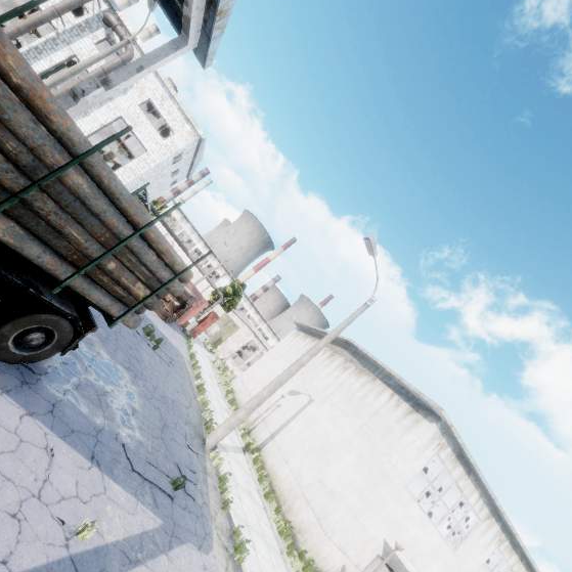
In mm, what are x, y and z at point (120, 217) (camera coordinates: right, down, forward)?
(-2771, -1134, 5566)

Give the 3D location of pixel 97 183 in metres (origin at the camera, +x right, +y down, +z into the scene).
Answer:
(-2.84, -1.53, 5.05)

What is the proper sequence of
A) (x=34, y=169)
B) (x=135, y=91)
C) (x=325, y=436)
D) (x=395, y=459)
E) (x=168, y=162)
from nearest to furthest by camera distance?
(x=34, y=169) < (x=395, y=459) < (x=325, y=436) < (x=135, y=91) < (x=168, y=162)

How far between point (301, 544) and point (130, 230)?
44.8 feet

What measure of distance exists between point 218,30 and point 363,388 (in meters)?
16.6

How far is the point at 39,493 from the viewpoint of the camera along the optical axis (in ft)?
15.3

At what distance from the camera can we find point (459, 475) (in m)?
14.8

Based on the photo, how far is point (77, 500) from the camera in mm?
5158

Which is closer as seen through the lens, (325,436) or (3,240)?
(3,240)

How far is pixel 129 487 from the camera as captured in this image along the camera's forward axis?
653 cm

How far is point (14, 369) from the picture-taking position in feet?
20.1

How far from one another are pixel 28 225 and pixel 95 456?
4.43m

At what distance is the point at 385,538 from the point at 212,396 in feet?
37.2

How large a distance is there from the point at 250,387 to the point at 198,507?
16983 mm

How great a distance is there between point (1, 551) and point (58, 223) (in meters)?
4.14

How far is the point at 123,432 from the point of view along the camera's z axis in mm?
7858

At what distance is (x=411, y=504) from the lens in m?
14.0

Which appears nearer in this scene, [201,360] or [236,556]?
[236,556]

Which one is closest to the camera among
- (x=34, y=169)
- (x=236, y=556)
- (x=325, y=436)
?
(x=34, y=169)

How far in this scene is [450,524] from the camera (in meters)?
35.3

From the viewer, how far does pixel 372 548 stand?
13.5 meters

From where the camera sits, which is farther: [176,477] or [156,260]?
[176,477]

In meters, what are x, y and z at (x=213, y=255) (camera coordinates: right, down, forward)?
(-15.07, -6.22, 68.61)
